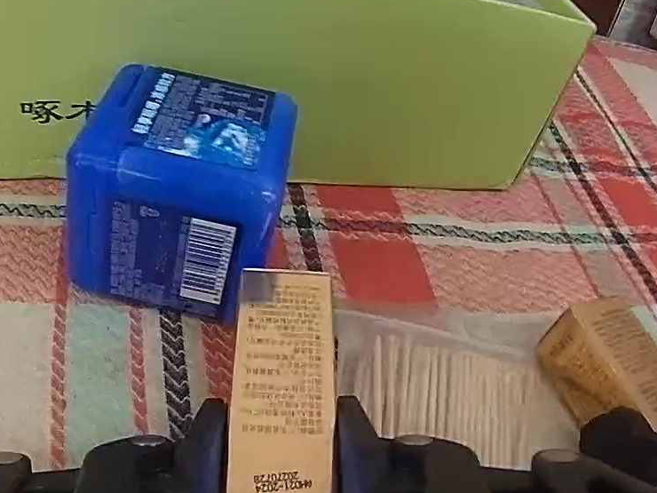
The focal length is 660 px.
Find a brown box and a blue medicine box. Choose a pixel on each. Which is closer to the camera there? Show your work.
Brown box: at (597, 353), depth: about 18.9 cm
Blue medicine box: at (178, 165), depth: about 16.5 cm
Comparison: 16.5 < 18.9
Answer: blue medicine box
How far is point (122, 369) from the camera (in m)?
0.181
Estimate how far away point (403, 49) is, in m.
0.213
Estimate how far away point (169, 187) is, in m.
0.165
